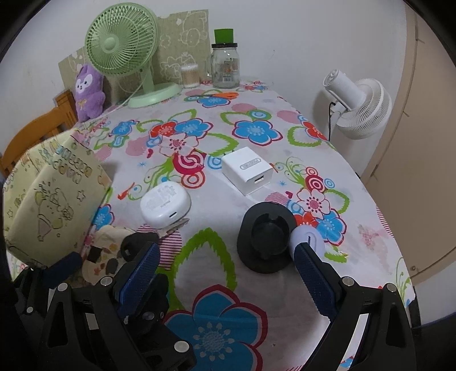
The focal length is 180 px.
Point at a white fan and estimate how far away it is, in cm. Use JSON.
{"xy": [361, 111], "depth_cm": 42.5}
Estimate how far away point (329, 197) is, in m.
0.180
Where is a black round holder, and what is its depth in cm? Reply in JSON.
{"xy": [268, 224], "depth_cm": 15.5}
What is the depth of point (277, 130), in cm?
27.5
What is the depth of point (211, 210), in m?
0.178
